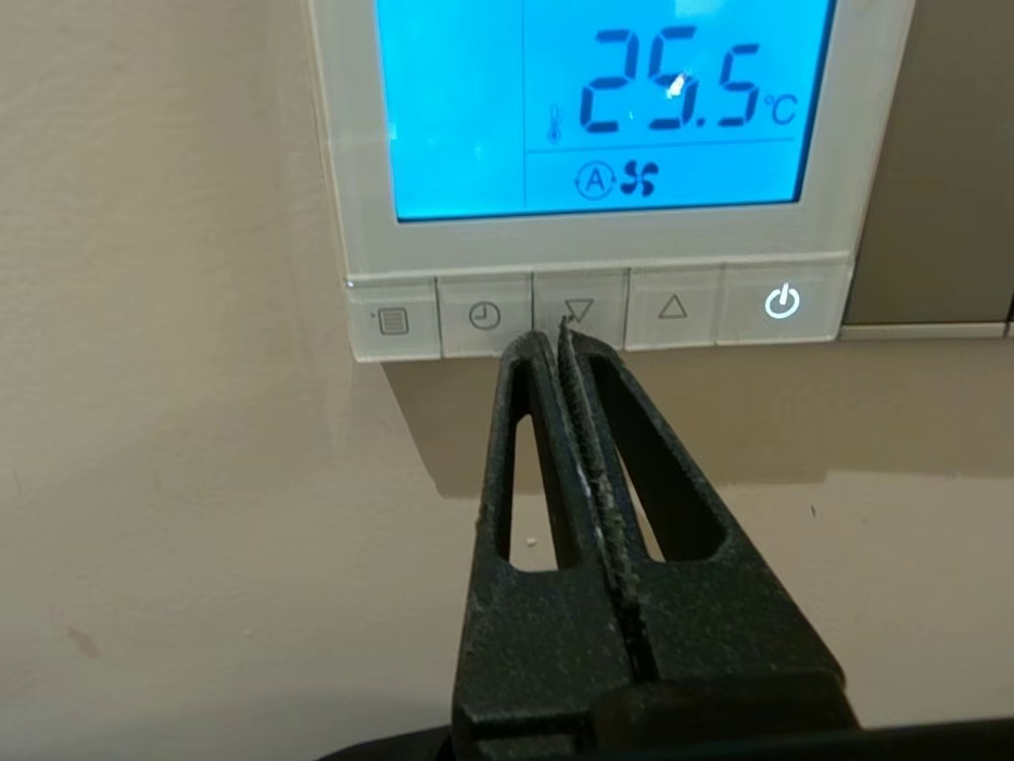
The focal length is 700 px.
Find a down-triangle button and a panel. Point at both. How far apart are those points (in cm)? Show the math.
Down-triangle button: at (580, 312), depth ≈ 11.4 cm
Panel: at (598, 245), depth ≈ 10.9 cm
Gap across the image ≈ 1.0 cm
Depth gap = 11.4 - 10.9 = 0.5 cm
Total distance = √(gap across the image² + depth gap²) = √(1.0² + 0.5²) = 1.1 cm
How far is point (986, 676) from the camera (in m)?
0.187
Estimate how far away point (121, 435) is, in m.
0.146
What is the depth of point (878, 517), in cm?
15.8
